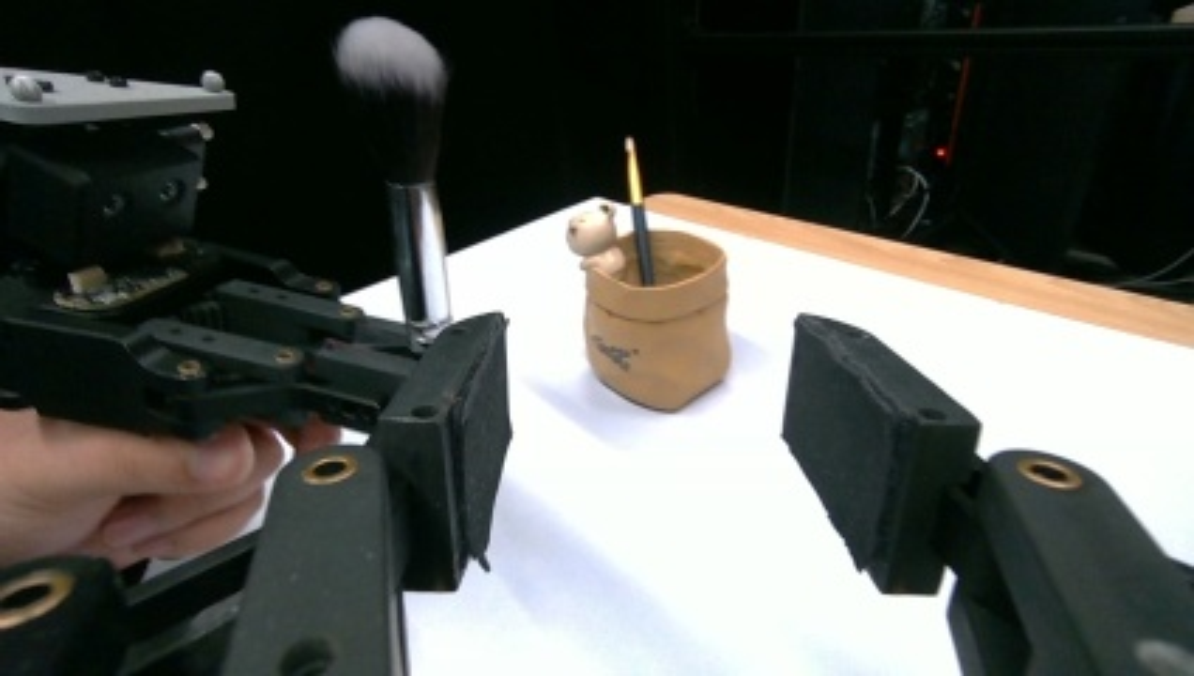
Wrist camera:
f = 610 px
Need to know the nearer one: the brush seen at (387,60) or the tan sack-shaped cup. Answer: brush
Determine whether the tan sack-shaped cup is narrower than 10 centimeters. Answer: yes
